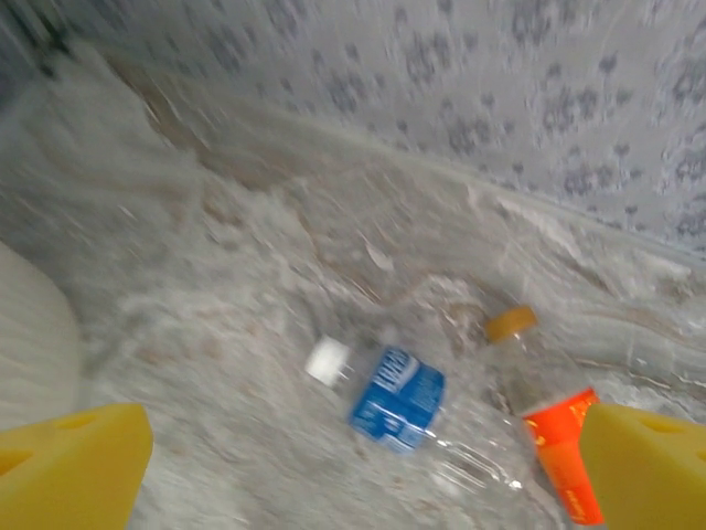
What is the projected distance from the fingertips to the orange-label bottle along the approach direction (cm)?
=> around 15.2 cm
Estimate the left/right move needed to align the gripper with the blue label. Measure in cm.
=> right by 2.3 cm
How far is the orange-label bottle displaced sideways from the gripper fingers (cm)?
=> right by 13.3 cm
Is the blue label beyond where the jaws end up after a 6 cm advance along their pointing direction? Reply YES or NO.
=> YES
